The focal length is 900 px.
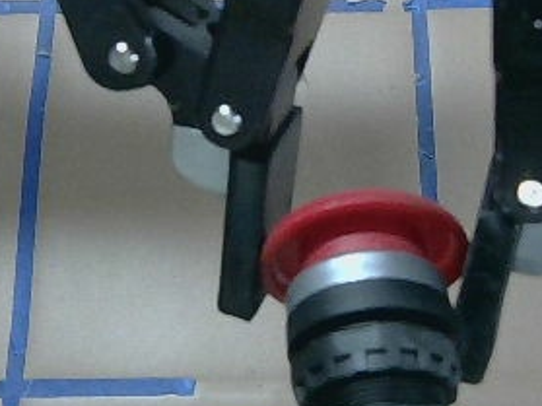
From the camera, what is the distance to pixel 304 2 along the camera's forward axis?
0.445 feet

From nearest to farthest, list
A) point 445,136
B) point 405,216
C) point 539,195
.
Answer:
point 539,195 < point 405,216 < point 445,136

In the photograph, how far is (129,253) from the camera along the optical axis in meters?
0.538

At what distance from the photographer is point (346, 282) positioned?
0.157 meters

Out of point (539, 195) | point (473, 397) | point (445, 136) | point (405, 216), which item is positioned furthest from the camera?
point (445, 136)

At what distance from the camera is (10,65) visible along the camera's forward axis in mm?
579

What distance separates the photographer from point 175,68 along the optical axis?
0.152 meters

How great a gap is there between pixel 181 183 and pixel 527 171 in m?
0.421

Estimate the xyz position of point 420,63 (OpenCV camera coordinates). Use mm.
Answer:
(94, -88, 564)

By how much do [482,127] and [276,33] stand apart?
0.431 metres

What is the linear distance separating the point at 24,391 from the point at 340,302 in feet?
1.321

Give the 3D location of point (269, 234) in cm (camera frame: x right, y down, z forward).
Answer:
(0.0, 0.6, 17.2)

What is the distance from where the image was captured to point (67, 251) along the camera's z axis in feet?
1.772

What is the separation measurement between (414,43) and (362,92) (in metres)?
0.048

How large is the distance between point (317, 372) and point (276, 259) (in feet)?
0.090

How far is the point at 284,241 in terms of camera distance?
0.555ft

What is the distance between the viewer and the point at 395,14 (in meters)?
0.576

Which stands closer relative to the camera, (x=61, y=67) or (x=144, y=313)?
(x=144, y=313)

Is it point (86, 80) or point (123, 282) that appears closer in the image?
point (123, 282)

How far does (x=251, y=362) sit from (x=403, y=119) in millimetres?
174

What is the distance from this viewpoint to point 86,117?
1.855ft

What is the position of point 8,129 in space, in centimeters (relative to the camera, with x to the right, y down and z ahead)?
(-16.1, -4.6, 56.5)

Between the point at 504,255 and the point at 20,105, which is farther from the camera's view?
the point at 20,105
